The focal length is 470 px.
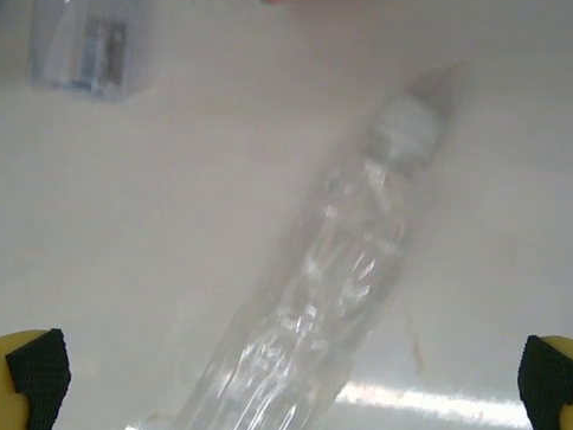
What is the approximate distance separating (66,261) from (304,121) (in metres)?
0.186

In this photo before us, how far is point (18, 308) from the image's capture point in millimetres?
327

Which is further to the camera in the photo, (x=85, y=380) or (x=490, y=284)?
(x=85, y=380)

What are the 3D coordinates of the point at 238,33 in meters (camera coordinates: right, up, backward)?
(-0.028, 0.105, -0.265)

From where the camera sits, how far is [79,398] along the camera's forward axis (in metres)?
0.312

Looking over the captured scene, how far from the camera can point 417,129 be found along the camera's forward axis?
203mm

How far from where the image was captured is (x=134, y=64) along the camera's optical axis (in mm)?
289

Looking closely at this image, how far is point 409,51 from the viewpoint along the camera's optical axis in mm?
235

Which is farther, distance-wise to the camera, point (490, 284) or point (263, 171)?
point (263, 171)

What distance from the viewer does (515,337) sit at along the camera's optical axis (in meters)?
0.225

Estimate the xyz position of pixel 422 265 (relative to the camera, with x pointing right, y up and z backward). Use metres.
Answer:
(0.069, -0.026, -0.238)

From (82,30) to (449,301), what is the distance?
281 mm

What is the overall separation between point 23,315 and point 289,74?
24.8 cm

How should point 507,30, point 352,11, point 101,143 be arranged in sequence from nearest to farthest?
point 507,30, point 352,11, point 101,143

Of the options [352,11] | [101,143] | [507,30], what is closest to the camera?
[507,30]

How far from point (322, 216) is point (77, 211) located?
0.167 m

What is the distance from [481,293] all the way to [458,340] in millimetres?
26

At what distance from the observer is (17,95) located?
0.321 meters

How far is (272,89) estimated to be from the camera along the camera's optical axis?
260 millimetres

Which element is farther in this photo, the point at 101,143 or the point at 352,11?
the point at 101,143

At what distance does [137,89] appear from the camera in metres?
0.289

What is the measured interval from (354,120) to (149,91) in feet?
0.429

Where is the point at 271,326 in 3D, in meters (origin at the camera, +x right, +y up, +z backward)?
(-0.008, -0.062, -0.266)
